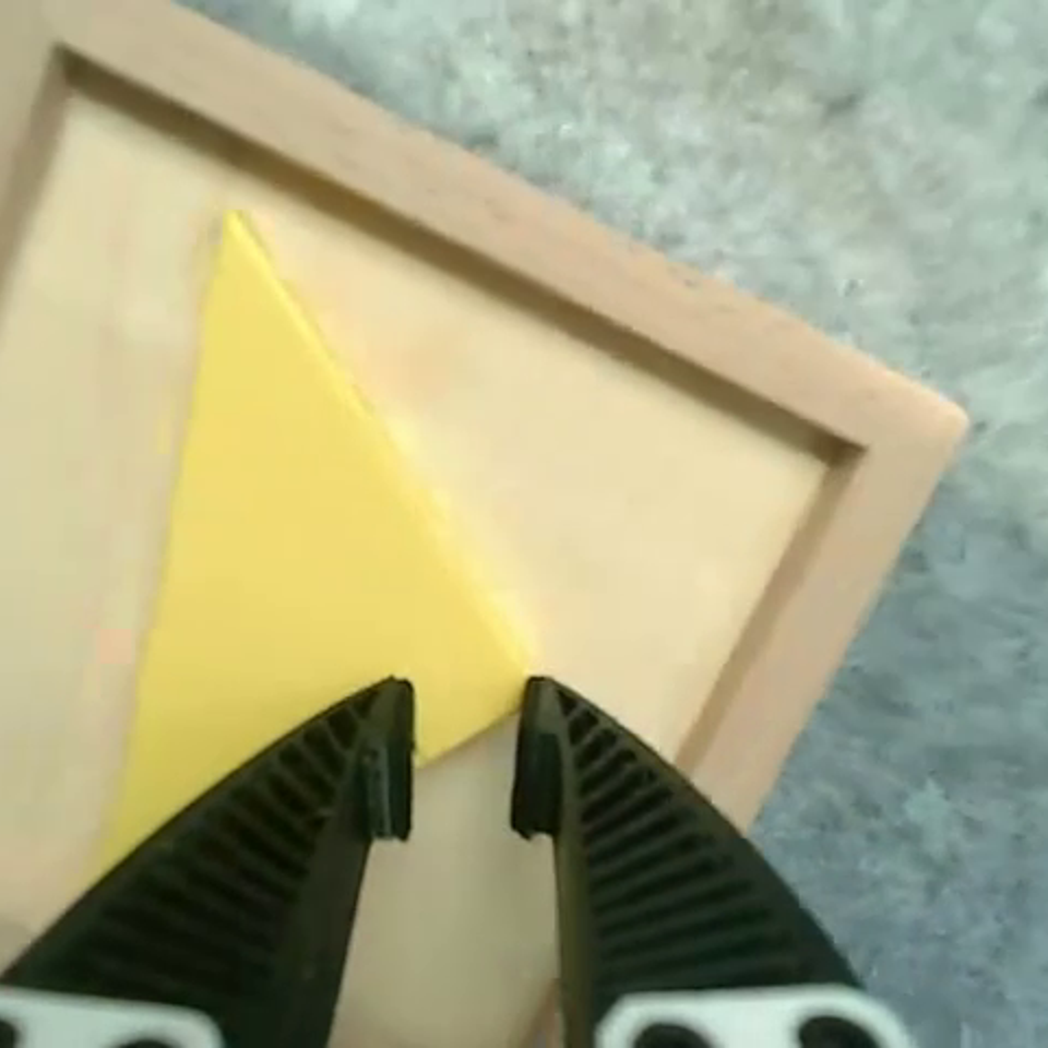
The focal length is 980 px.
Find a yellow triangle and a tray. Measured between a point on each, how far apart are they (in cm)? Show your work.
Yellow triangle: pixel (298, 566), depth ~ 11.9 cm
Tray: pixel (472, 208), depth ~ 10.9 cm
Difference in the image plane ~ 4.5 cm
Depth difference = 11.9 - 10.9 = 1.0 cm
Straight-line distance = sqrt(difference in the image plane**2 + depth difference**2) = sqrt(4.5**2 + 1.0**2) = 4.6 cm
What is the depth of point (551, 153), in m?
0.113
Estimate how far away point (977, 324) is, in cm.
12.0
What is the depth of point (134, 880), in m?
0.087
